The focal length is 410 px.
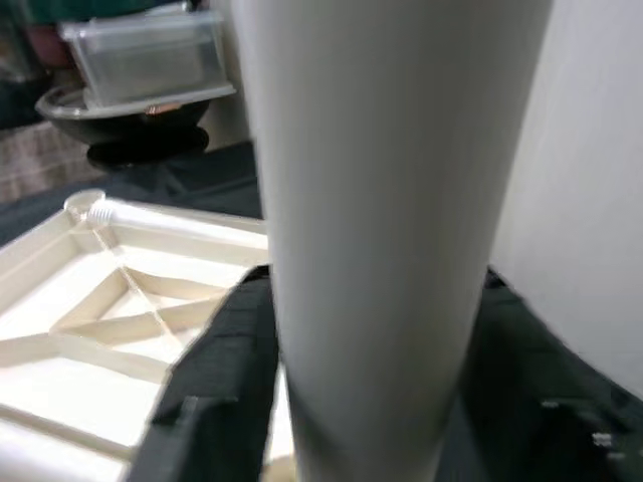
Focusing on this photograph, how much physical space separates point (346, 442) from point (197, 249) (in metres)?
0.43

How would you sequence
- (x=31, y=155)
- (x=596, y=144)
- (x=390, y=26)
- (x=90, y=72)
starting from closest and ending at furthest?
1. (x=390, y=26)
2. (x=596, y=144)
3. (x=90, y=72)
4. (x=31, y=155)

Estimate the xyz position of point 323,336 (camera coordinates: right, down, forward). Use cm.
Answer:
(0.1, 1.5, 6.1)

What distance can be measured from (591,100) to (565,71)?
0.03 meters

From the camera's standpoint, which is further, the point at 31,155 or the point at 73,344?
the point at 31,155

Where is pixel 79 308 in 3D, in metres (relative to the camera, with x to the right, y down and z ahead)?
(-0.239, 0.076, 0.408)

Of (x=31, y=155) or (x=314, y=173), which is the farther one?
(x=31, y=155)

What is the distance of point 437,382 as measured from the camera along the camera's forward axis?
0.07 m

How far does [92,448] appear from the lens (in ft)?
0.94

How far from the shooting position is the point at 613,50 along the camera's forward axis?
0.29 m

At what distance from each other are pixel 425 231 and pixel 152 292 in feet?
1.41

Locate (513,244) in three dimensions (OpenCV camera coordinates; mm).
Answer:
(200, 11, 416)

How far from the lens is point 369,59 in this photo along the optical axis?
4.4 centimetres

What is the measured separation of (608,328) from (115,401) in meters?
0.43

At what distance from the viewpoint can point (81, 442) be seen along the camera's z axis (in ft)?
0.96

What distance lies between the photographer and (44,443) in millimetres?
287

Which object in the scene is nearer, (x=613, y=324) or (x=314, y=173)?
(x=314, y=173)

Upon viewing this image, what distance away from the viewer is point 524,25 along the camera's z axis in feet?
0.15

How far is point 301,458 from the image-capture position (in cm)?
8.3

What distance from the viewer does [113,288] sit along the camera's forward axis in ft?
1.43

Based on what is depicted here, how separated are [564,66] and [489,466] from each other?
0.35 m

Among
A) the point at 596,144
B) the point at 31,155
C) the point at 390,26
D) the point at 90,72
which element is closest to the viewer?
the point at 390,26

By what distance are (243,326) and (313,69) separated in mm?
44
